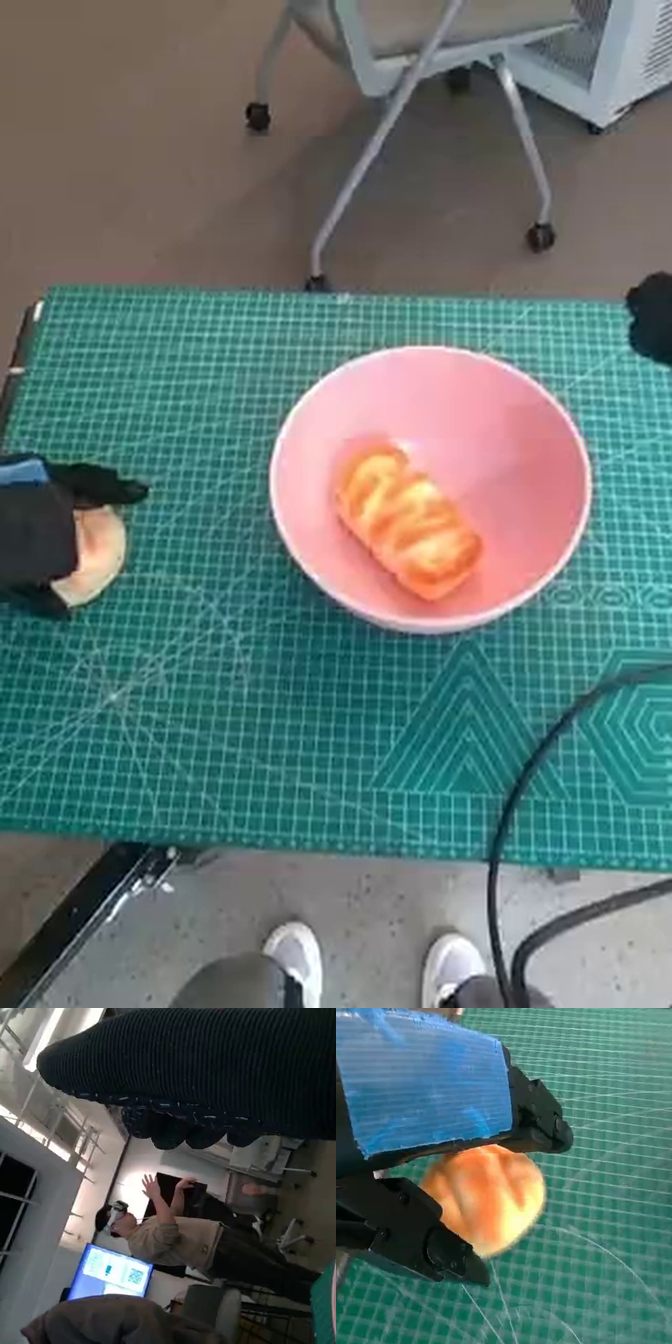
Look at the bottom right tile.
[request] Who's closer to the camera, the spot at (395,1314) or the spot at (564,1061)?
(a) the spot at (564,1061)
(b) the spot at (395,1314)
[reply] (b)
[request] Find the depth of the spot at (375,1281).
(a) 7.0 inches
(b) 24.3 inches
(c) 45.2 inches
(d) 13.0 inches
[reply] (a)
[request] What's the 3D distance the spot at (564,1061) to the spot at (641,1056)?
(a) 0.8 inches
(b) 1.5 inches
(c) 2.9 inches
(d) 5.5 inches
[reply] (c)
